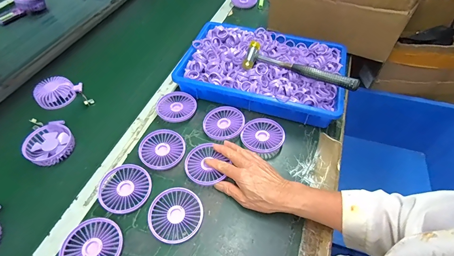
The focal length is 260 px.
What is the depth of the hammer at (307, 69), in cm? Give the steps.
Opposite edges: (248, 47), (357, 89)
True size across the view ≈ 24.7 cm
Size in the image = √((357 − 248)² + (89 − 47)²) = 117 px
Depth = focal length × true size ÷ size in the image = 260 × 24.7 ÷ 117 = 54.9 cm
